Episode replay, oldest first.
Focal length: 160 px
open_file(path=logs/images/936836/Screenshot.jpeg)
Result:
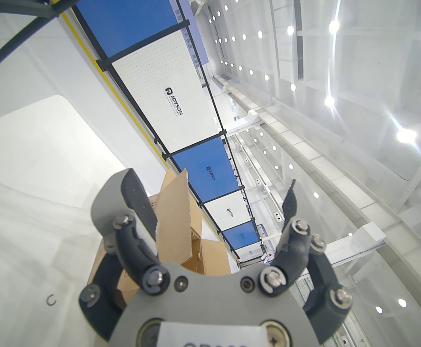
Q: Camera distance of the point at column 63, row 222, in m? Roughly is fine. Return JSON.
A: {"value_m": 0.3}
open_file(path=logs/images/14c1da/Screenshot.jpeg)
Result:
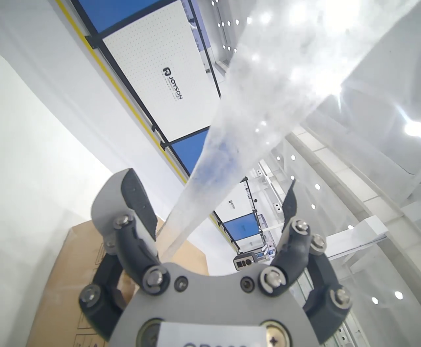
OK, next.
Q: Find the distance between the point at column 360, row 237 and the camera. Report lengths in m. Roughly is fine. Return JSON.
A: {"value_m": 4.3}
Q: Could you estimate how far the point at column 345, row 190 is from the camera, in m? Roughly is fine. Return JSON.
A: {"value_m": 4.8}
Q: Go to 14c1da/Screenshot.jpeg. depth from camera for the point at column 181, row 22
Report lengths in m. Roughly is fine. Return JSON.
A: {"value_m": 1.7}
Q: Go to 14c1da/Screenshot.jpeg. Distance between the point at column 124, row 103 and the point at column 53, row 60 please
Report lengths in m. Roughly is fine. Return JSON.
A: {"value_m": 0.8}
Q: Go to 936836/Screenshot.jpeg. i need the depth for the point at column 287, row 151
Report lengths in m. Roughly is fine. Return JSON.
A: {"value_m": 6.7}
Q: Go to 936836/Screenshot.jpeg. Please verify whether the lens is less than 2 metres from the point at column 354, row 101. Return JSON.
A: {"value": false}
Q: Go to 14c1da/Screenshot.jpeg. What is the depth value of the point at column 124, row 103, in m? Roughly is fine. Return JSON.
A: {"value_m": 1.9}
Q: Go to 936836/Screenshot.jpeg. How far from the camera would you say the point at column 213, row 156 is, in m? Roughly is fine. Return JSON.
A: {"value_m": 3.0}
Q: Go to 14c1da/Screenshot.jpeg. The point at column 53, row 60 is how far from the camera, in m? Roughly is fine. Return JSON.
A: {"value_m": 1.1}
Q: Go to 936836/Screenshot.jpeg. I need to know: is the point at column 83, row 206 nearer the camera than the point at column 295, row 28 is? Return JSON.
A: {"value": true}
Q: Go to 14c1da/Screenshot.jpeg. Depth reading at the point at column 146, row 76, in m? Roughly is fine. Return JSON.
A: {"value_m": 1.9}
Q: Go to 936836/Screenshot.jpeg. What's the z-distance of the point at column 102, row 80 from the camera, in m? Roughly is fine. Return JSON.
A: {"value_m": 1.8}
